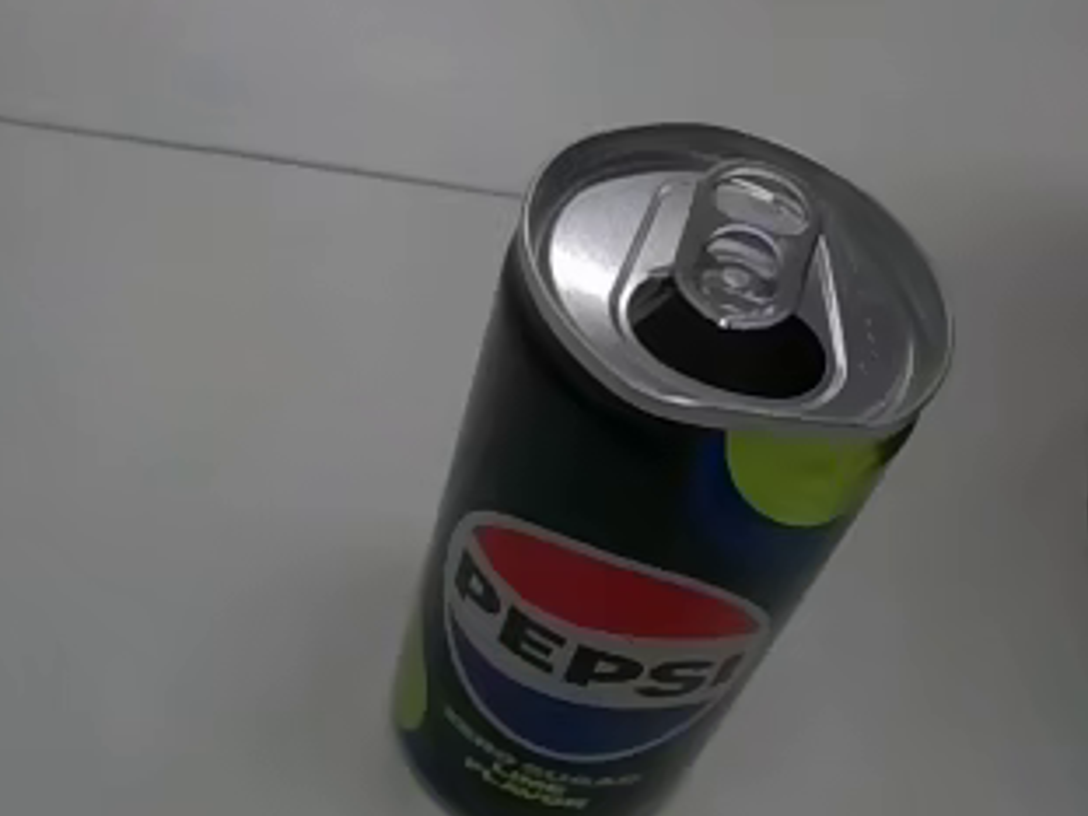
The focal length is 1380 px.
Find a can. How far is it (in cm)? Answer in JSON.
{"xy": [673, 397], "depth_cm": 14.7}
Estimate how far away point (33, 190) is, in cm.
28.9
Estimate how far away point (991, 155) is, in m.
0.384
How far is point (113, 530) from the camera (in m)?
0.243
